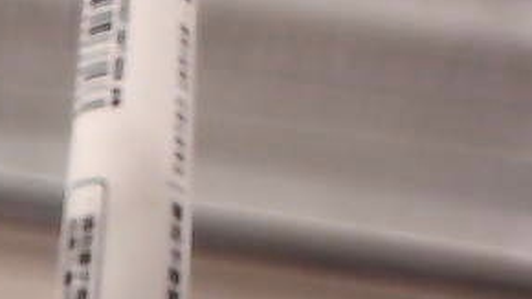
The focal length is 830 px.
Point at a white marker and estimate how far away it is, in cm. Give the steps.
Pixel: (127, 171)
Edges: (69, 158), (191, 166)
Apparent span = sqrt((191 - 69)^2 + (166 - 158)^2) = 122 px
Real span ≈ 1.4 cm
Distance = focal length * real span / apparent span = 830 * 1.4 / 122 = 9.5 cm
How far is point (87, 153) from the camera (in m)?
0.093
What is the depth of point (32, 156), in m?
0.169
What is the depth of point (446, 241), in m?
0.166
